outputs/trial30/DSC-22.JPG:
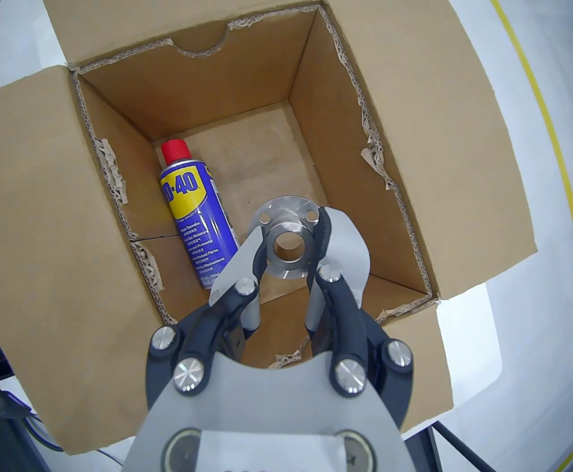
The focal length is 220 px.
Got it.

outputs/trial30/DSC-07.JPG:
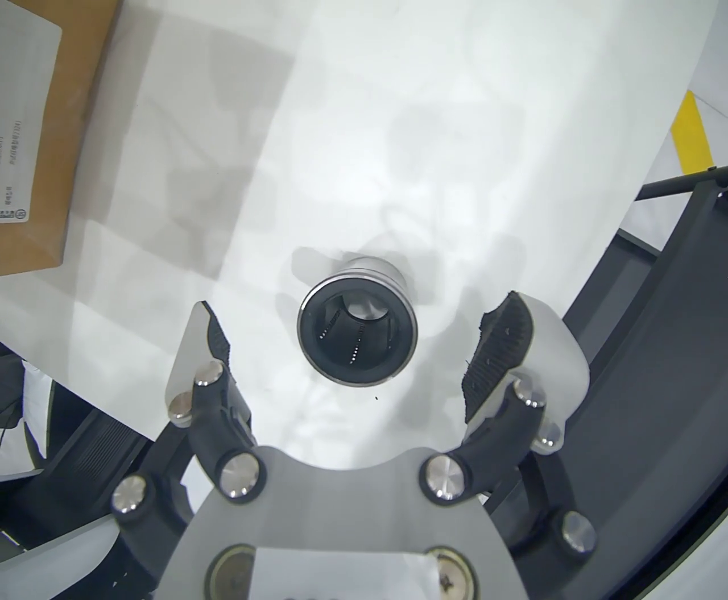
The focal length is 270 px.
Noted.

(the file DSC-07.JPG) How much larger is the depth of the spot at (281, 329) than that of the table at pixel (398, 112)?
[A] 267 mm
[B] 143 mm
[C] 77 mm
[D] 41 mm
D
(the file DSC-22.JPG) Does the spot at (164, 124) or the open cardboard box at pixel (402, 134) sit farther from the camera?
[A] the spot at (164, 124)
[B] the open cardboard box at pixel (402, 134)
A
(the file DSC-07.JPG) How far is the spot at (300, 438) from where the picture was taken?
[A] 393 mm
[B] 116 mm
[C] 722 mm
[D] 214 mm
D
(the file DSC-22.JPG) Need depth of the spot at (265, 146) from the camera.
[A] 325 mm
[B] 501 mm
A
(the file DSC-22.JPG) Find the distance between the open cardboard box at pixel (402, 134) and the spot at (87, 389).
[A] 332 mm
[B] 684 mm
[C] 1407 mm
A
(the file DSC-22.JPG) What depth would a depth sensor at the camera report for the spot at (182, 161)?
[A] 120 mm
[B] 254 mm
B
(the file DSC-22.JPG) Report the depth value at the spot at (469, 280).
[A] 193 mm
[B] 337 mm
A
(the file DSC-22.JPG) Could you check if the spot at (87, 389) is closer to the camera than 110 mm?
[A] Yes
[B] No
B
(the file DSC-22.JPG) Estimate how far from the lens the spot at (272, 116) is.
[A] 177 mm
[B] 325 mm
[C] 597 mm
B
